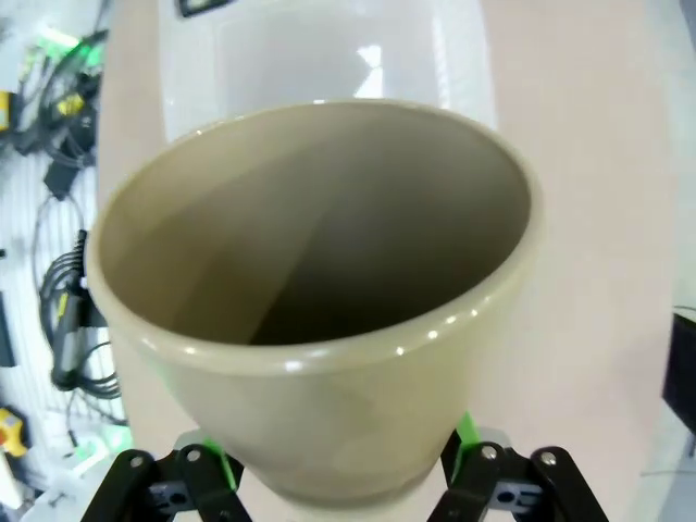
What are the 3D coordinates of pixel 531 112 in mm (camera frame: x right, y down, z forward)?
(160, -143, 302)

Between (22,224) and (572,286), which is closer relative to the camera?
(572,286)

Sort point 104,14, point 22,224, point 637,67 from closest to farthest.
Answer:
point 637,67 → point 104,14 → point 22,224

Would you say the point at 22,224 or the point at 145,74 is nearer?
the point at 145,74

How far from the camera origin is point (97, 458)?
50.8 centimetres

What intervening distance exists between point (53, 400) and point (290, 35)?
28.17 inches

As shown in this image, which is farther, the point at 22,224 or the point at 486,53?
the point at 22,224

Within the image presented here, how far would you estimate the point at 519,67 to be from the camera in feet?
0.97

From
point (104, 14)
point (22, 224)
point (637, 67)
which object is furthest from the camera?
point (22, 224)

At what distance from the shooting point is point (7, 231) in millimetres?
529

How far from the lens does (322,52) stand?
0.31 m

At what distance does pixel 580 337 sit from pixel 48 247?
2.453ft

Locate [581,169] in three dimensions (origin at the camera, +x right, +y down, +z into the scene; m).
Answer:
(0.208, -0.095, 0.303)

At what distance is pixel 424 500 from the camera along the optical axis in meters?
0.36

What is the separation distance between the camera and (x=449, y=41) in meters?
0.30

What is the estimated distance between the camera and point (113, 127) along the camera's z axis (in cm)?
34.0

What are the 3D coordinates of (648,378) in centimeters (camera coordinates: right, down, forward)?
(31.4, 10.8, 31.9)

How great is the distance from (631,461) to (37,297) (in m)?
0.90

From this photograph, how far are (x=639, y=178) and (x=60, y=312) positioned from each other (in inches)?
29.44

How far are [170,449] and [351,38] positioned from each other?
1.496ft

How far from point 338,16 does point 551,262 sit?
292mm

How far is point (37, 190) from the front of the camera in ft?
1.67

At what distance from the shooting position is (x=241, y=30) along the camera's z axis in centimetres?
31.7
